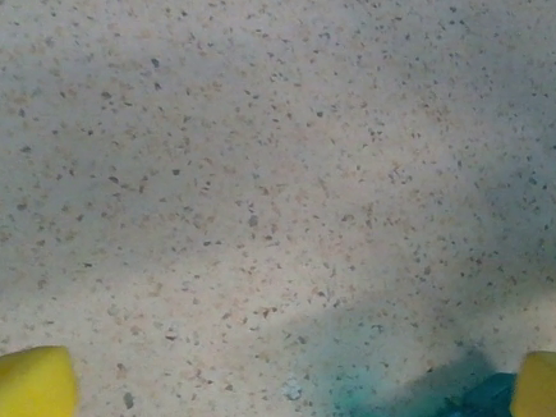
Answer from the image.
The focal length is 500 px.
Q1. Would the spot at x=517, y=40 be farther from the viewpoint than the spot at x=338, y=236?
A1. Yes

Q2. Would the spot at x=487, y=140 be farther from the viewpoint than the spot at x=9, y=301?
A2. Yes

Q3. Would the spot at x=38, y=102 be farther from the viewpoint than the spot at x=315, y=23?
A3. No

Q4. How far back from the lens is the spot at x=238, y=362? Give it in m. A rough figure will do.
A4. 0.20

